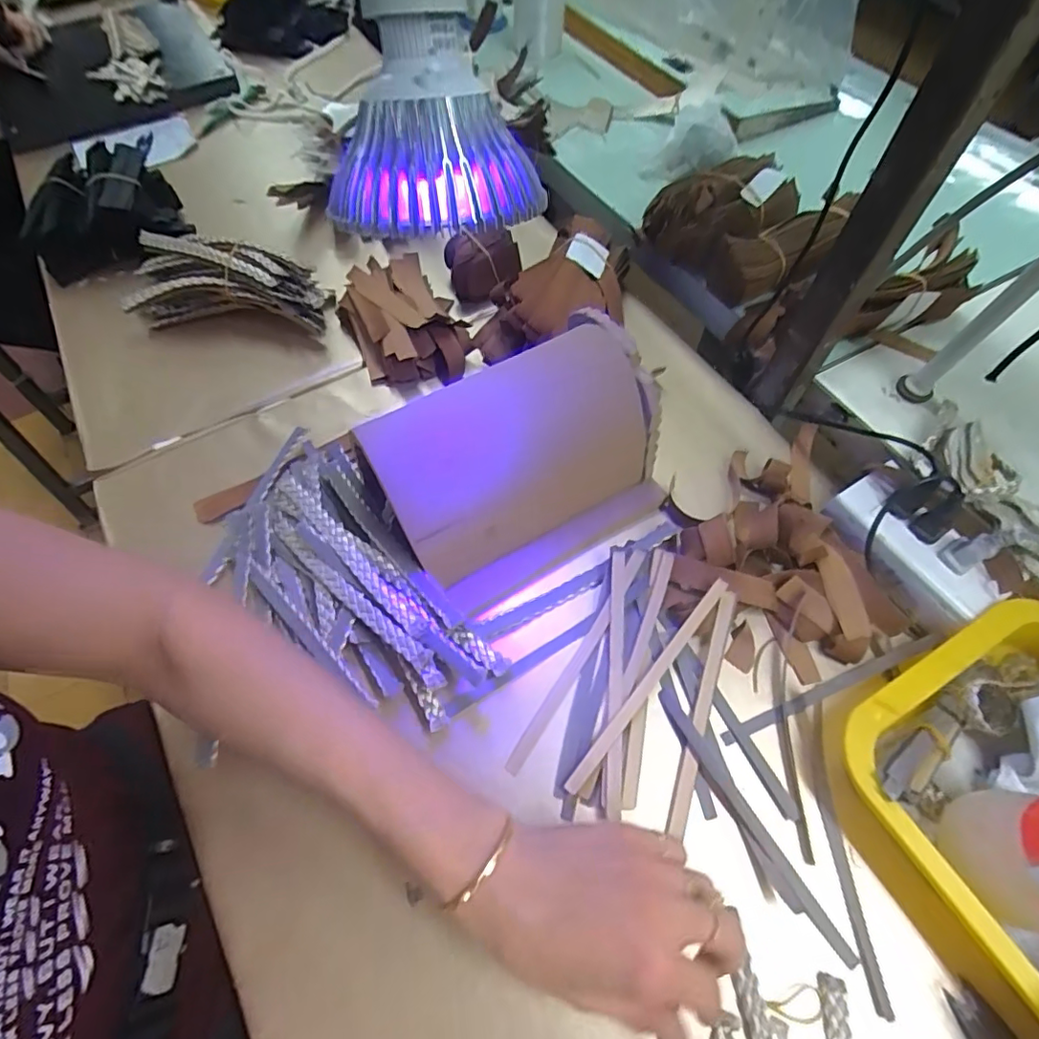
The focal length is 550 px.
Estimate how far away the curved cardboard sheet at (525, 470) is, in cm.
38.4
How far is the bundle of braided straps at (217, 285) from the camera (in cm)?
54.4
